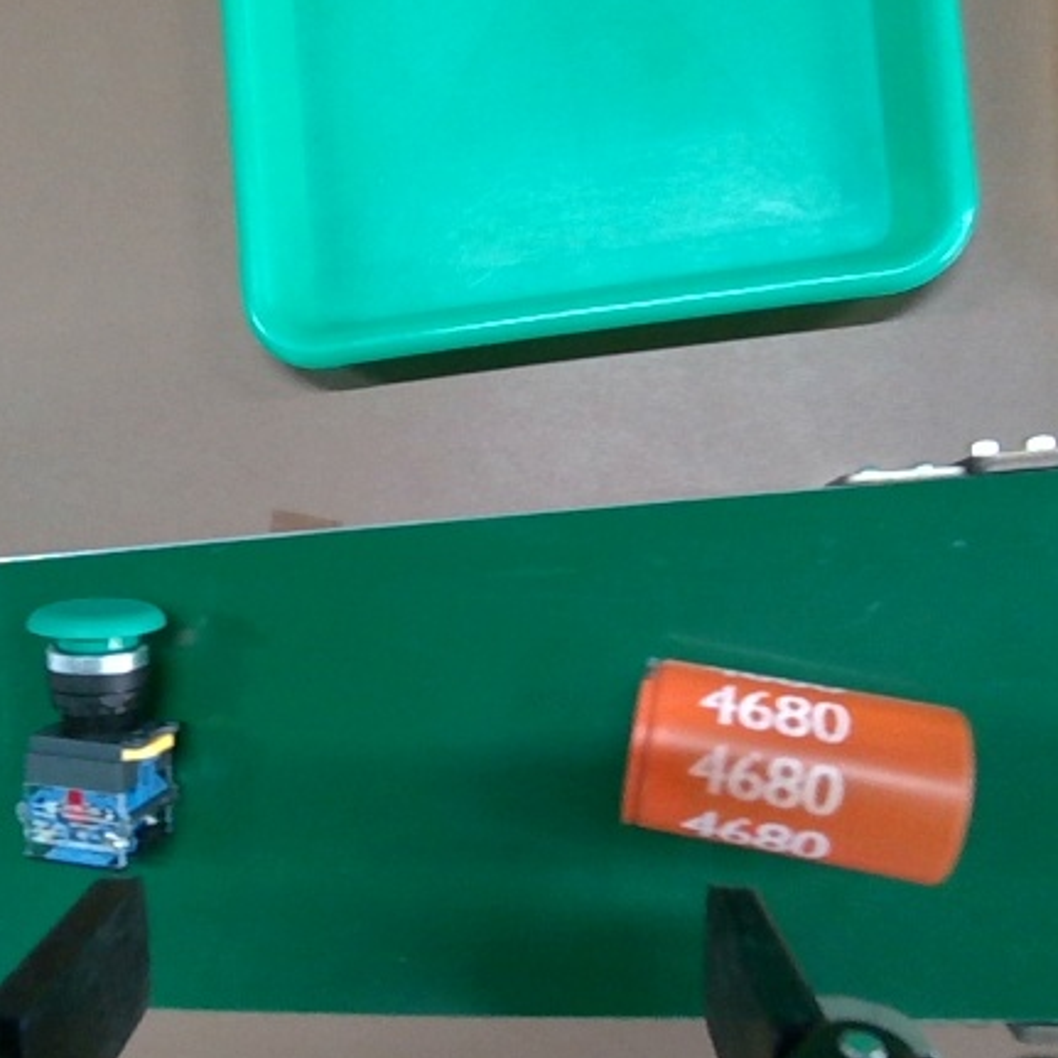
Vertical direction in the photo, the green tray at (499, 155) to the green-capped button: down.
Shifting the green tray at (499, 155) onto where the orange cylinder at (821, 774) is means going, along the camera's axes, 0.072 m to the right, 0.200 m down and 0.143 m back.
If the robot picked up the orange cylinder, it would carry it to the green-capped button by moving it to the left in the frame.
